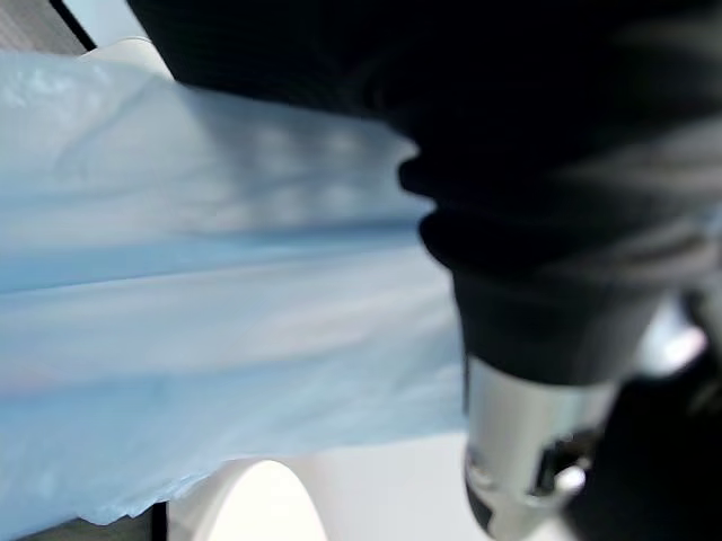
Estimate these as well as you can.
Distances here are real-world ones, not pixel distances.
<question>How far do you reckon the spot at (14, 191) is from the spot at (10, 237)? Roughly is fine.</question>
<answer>20 mm</answer>
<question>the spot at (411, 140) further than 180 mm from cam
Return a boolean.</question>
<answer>False</answer>
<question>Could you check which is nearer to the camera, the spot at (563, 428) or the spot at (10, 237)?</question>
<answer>The spot at (563, 428)</answer>
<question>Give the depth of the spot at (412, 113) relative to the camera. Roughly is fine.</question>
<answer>75 mm</answer>
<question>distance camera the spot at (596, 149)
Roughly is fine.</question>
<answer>65 mm</answer>
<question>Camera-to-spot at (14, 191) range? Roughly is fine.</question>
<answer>142 mm</answer>
